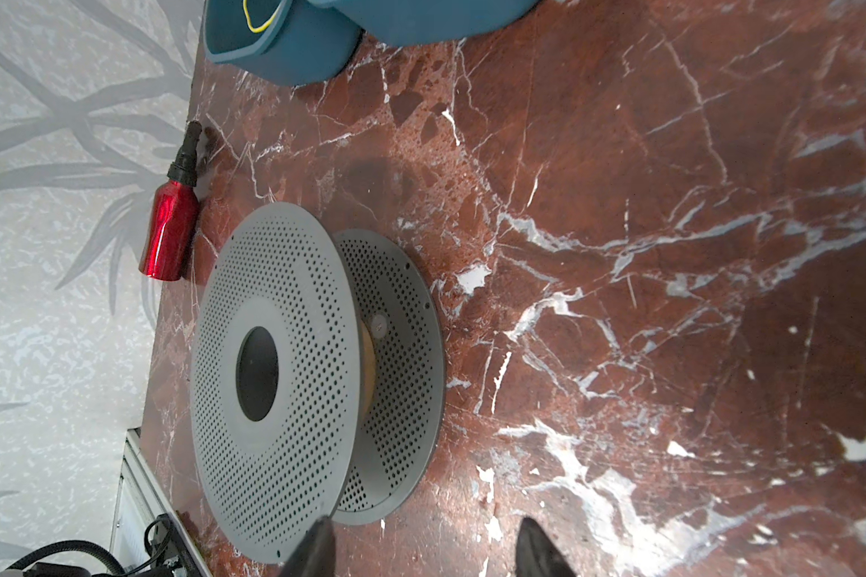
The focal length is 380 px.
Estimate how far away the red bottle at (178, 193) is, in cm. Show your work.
Actual size ≈ 19.4 cm
Edge pixels: (160, 279), (194, 121)
Size in pixels = √((194 − 160)² + (279 − 121)²) = 162 px
Distance from the camera = focal length × actual size / size in pixels = 380 × 19.4 / 162 = 45.5 cm
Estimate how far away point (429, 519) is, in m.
0.222
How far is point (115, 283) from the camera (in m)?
0.586
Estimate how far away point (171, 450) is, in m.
0.502
